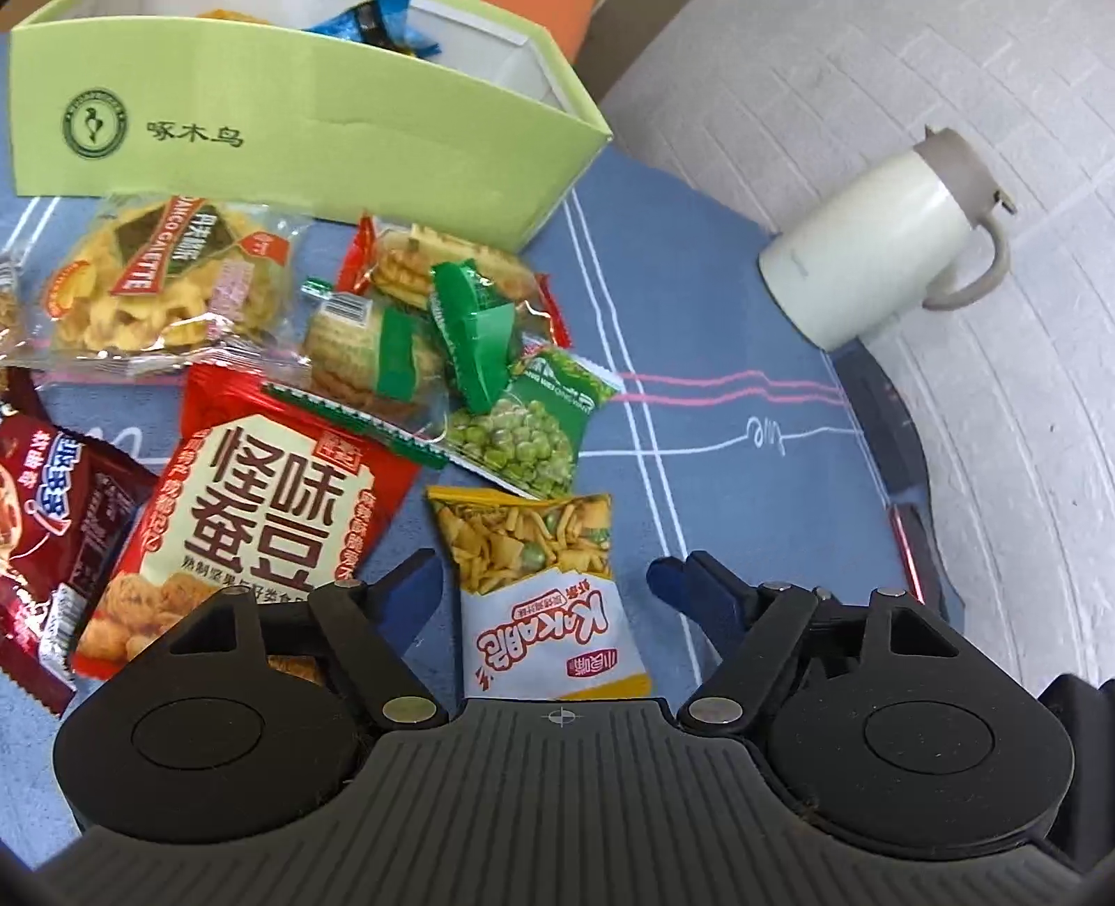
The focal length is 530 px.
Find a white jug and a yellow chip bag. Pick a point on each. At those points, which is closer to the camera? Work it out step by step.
White jug: at (869, 253), depth ≈ 39.0 cm
Yellow chip bag: at (543, 621), depth ≈ 15.5 cm
Compare the depths: 15.5 < 39.0
Closer to the camera: yellow chip bag
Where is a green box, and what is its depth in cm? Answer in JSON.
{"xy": [296, 133], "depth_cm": 16.3}
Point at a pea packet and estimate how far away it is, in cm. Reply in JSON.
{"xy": [524, 444], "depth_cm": 19.2}
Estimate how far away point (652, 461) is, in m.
0.26
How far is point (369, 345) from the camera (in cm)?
17.2
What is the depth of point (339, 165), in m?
0.18
